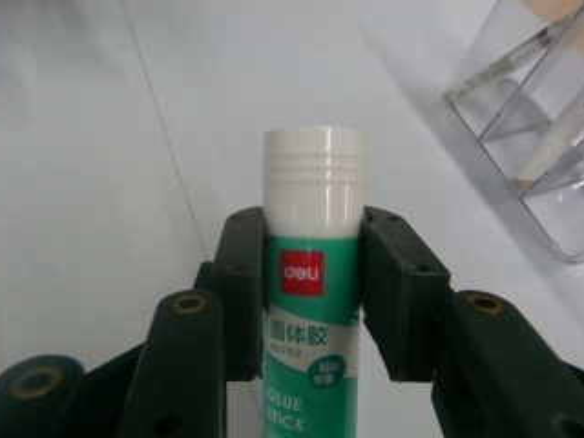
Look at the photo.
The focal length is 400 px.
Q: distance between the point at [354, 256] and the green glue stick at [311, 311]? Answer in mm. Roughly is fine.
16

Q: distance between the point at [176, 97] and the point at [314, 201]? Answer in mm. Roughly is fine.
177

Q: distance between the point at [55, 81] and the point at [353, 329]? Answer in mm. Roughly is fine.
234

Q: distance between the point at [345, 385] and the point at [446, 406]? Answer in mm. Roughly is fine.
26

